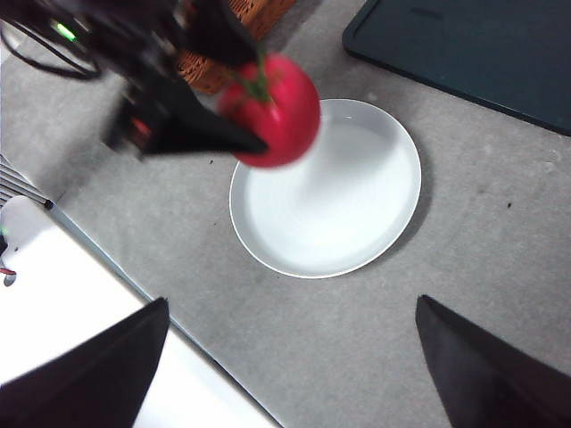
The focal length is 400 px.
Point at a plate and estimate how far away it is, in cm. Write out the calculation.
Location: (357, 215)
Endpoints: (250, 252), (408, 135)
Size in the image = √((408 - 250)² + (252 - 135)²) = 197 px
True size ≈ 18.3 cm
Depth = focal length · true size / size in the image = 400 · 18.3 / 197 = 37.2 cm
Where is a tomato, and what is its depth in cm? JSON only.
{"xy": [277, 111], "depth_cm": 25.2}
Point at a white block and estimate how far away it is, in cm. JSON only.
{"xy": [72, 322], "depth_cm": 43.2}
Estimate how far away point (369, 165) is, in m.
0.384
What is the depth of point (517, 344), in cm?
29.7
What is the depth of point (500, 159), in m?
0.350
